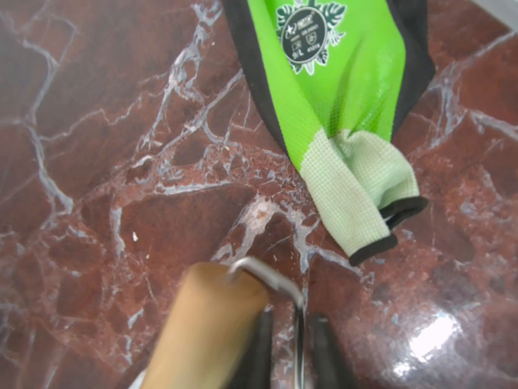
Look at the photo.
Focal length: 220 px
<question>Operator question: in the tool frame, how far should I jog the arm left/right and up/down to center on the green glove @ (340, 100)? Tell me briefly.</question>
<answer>It's 1 inch to the right and 3 inches up.</answer>
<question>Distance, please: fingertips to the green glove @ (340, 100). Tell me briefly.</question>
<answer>My estimate: 4 inches.</answer>
